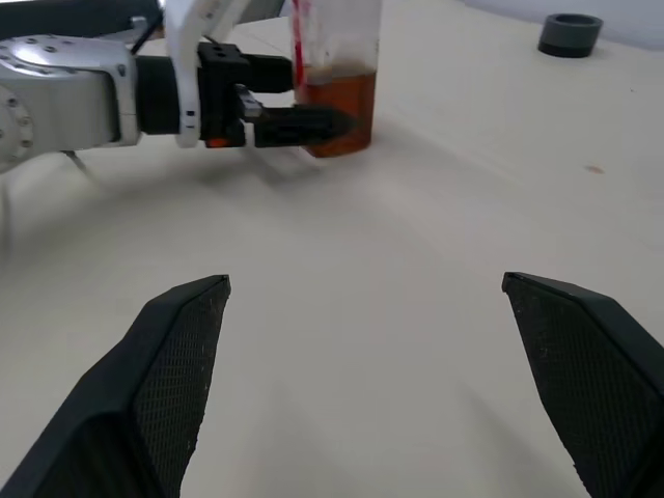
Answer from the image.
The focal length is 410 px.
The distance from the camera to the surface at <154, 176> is 0.30 m.
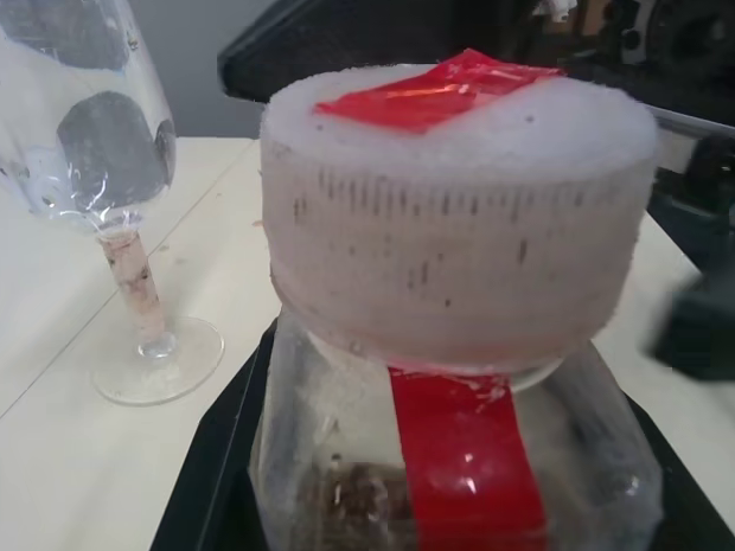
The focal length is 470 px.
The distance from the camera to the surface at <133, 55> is 0.17 m.
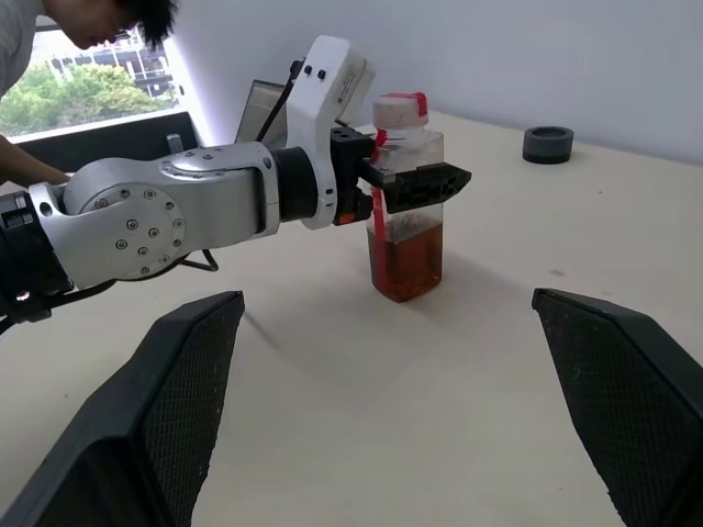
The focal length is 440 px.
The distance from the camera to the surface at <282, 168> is 0.28 m.
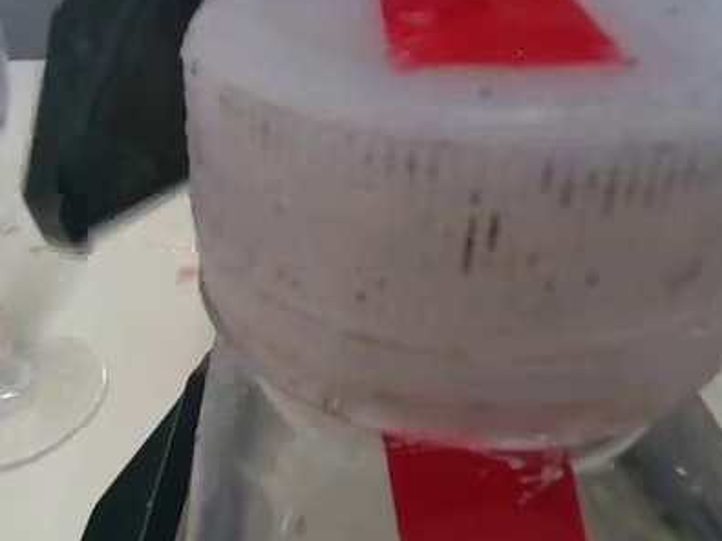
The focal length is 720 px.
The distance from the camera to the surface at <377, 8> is 0.06 m.
